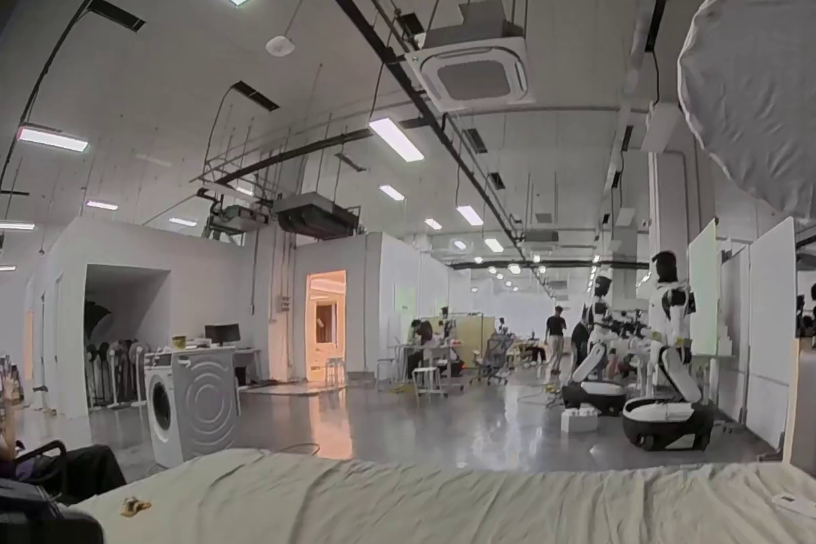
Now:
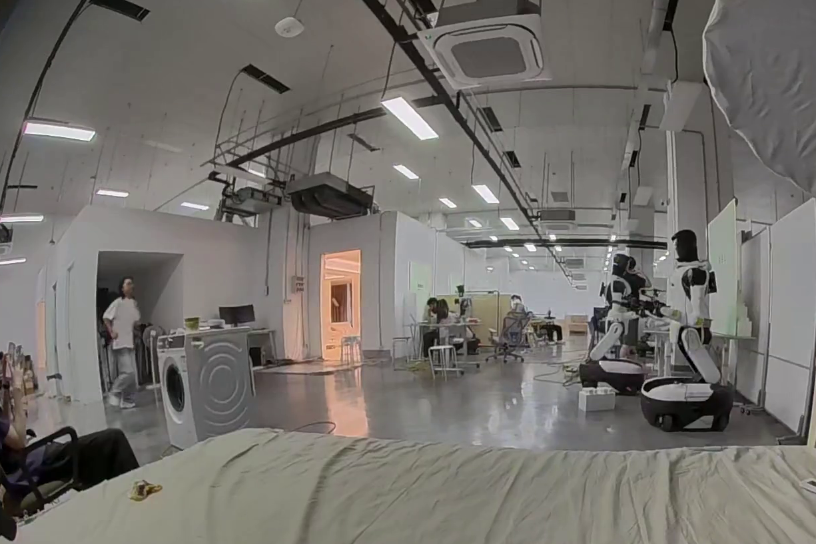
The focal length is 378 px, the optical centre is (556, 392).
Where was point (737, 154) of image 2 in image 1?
[716, 175]
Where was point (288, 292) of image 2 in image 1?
[273, 312]
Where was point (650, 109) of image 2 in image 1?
[632, 130]
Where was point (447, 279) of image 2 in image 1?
[431, 300]
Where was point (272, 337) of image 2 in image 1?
[257, 357]
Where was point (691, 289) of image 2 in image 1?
[671, 309]
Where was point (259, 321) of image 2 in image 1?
[244, 340]
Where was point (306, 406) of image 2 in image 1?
[291, 427]
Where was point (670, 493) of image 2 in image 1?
[644, 510]
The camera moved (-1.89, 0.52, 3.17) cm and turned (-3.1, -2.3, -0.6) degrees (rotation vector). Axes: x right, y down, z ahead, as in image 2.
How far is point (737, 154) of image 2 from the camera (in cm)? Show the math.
Match in image 1: (716, 175)
Lens distortion: too large to triangulate
Depth ≈ 534.4 cm
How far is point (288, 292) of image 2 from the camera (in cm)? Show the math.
Match in image 1: (273, 312)
Lens distortion: too large to triangulate
Depth ≈ 607.2 cm
